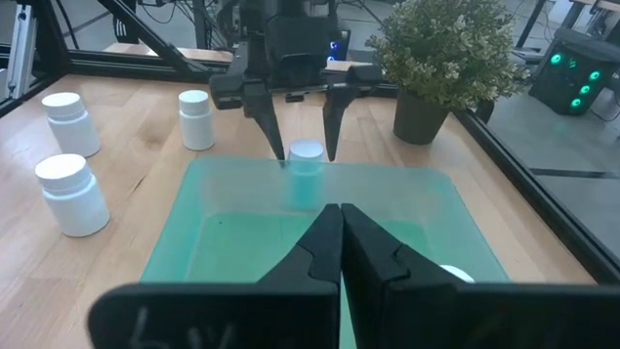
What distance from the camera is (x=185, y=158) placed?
1.332ft

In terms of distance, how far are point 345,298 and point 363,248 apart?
21.4 cm

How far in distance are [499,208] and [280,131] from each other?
31.3 cm

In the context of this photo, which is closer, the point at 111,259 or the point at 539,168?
the point at 111,259

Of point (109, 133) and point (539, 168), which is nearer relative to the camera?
point (109, 133)

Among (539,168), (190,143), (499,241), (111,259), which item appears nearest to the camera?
(111,259)

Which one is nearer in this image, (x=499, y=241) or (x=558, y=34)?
(x=499, y=241)

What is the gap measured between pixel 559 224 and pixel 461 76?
0.665ft

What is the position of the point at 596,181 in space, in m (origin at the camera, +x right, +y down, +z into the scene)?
(1.903, 0.045, 2.106)

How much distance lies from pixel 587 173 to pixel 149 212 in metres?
2.775

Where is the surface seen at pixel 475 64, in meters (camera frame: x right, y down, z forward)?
(0.194, -0.130, 0.374)

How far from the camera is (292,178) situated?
1.054ft

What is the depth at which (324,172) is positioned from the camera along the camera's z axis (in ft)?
1.048

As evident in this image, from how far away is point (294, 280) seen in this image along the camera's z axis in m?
0.060

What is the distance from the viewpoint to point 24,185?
1.114 feet

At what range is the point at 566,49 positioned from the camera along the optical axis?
2.927m

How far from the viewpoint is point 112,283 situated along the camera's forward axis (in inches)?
10.29

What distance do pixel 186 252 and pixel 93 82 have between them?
440mm

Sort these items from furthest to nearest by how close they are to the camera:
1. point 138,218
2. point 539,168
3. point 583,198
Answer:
point 539,168 → point 583,198 → point 138,218

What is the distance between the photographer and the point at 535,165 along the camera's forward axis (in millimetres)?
2190

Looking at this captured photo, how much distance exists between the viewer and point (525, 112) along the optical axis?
9.463ft

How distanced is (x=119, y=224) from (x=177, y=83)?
34.5 centimetres

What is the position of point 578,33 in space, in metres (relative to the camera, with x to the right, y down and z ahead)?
(2.690, -1.408, 3.177)
